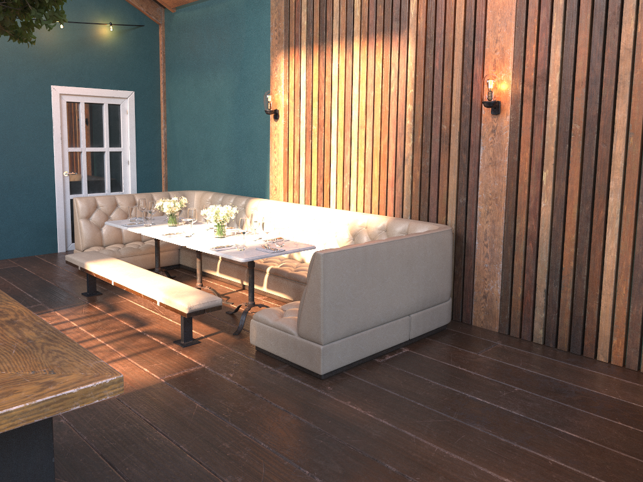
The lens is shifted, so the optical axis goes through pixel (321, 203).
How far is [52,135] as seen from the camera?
728 centimetres

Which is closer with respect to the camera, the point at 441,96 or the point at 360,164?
the point at 441,96

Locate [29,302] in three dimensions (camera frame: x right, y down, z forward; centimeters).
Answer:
(-275, 94, 523)

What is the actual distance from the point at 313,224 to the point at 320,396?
2.54 metres

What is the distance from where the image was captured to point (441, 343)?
4341mm

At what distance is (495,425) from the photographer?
3.11 m

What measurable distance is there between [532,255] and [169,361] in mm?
2848

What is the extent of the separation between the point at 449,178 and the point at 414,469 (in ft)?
8.86

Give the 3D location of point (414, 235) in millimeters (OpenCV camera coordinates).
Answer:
(711, 240, 4235)

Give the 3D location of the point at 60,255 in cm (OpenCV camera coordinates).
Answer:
(-343, 68, 731)

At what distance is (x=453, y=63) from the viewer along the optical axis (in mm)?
4749

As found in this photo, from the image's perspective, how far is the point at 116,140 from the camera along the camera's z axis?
7.95 m

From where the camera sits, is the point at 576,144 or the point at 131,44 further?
the point at 131,44

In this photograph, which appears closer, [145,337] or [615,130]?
[615,130]

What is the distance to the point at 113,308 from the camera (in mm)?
5100

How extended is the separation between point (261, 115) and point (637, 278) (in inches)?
173

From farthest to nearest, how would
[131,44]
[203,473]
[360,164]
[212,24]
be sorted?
1. [131,44]
2. [212,24]
3. [360,164]
4. [203,473]

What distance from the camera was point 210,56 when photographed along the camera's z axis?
7393mm

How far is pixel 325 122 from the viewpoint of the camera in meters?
5.85

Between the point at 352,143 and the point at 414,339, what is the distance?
83.9 inches

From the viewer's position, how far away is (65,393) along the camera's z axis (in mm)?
1269

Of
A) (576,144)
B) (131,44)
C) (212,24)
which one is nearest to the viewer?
(576,144)

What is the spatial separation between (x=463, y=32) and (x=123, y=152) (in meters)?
5.30
